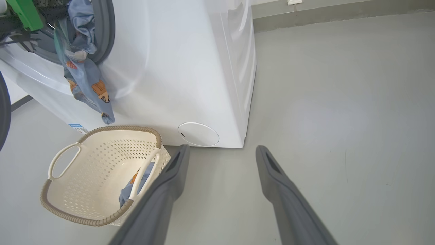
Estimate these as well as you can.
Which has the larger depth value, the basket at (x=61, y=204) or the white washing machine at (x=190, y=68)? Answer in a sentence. For the basket at (x=61, y=204) versus the white washing machine at (x=190, y=68), the deeper object is the basket.
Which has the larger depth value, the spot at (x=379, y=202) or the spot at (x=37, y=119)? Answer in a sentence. For the spot at (x=379, y=202) versus the spot at (x=37, y=119), the deeper object is the spot at (x=37, y=119).
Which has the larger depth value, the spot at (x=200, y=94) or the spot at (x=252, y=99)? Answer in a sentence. For the spot at (x=200, y=94) versus the spot at (x=252, y=99), the deeper object is the spot at (x=252, y=99).
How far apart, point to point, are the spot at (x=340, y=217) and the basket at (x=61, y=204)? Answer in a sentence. The spot at (x=340, y=217) and the basket at (x=61, y=204) sit about 634 mm from each other.
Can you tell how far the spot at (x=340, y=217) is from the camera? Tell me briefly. The spot at (x=340, y=217) sits 312 mm from the camera.
